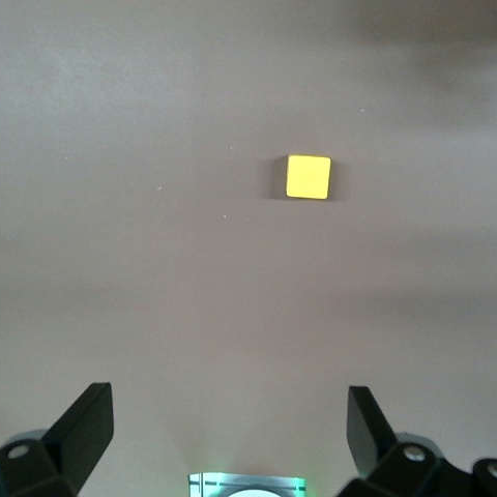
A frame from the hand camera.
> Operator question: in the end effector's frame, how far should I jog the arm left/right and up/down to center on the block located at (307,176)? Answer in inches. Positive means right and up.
2.8, 4.4
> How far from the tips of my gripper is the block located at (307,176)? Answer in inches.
14.3
